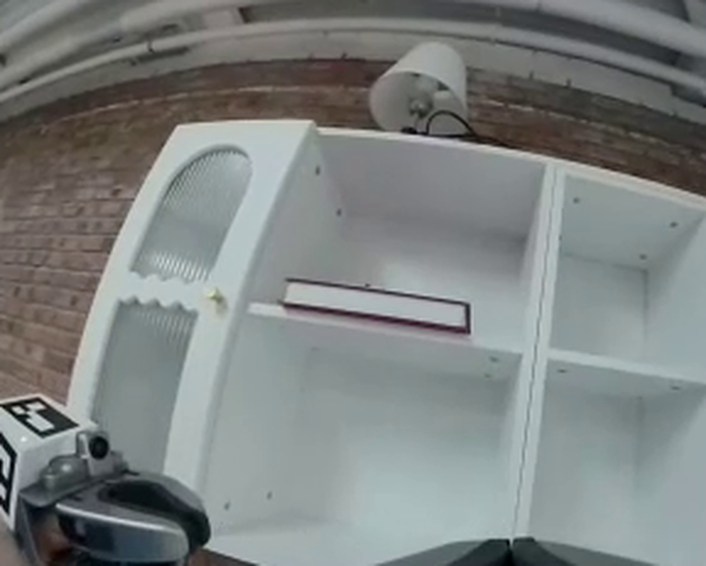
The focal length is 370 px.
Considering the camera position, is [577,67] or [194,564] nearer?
[194,564]

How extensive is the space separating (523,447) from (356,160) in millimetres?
553

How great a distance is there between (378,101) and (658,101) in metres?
0.915

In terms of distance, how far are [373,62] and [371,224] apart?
27.84 inches

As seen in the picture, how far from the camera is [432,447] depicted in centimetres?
62.2

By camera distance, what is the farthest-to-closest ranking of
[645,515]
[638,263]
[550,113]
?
[550,113]
[638,263]
[645,515]

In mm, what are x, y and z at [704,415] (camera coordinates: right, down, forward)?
(470, 169, 330)

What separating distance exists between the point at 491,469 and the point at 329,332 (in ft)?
1.216

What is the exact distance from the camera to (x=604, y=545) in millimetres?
449

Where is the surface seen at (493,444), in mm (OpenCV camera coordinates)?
(237, 289, 589)

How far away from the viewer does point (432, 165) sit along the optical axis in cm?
63.8

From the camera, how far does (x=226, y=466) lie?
520mm

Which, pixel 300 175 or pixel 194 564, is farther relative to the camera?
pixel 194 564

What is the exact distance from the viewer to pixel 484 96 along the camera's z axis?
1.051 meters

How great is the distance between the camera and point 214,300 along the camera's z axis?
0.548m

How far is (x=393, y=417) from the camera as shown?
66.6 cm

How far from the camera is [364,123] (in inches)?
43.14

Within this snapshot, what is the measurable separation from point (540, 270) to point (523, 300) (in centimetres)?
9.1

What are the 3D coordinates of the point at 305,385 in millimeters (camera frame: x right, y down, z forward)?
(-99, 195, 739)

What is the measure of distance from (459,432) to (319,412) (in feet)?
0.884

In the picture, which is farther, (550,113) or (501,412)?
(550,113)

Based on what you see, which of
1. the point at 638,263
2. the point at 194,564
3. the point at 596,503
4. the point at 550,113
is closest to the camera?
the point at 596,503

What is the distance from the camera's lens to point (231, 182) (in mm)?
652
